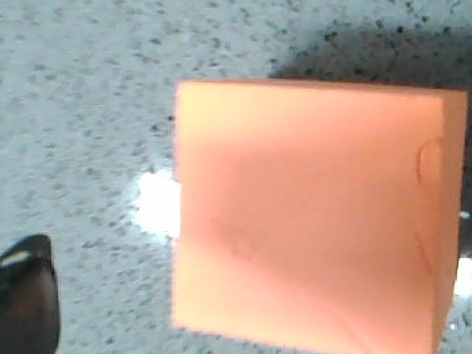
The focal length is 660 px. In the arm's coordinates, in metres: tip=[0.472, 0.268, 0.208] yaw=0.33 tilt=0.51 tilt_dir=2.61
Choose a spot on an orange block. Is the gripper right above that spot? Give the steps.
Orange block: at (319, 242)
Where the gripper would land: (338, 246)
Error right in the image ≈ -0.004 m
Error up in the image ≈ 0.000 m
Image right, in the arm's axes = (cos(yaw), sin(yaw)) = (cos(0.33), sin(0.33)) = (0.946, 0.324)
Image up, in the arm's axes = (-sin(yaw), cos(yaw)) = (-0.324, 0.946)
Move = error right · image right + error up · image up = -0.004 · (0.946, 0.324) + 0.000 · (-0.324, 0.946) = (-0.004, -0.001) m
New position = tip + move = (0.472, 0.268) + (-0.004, -0.001) = (0.468, 0.267) m
Length of the move = √((-0.004)² + (-0.001)²) = 0.004 m
Lined up (within 0.02 m)? 0.004 < 0.02, so yes
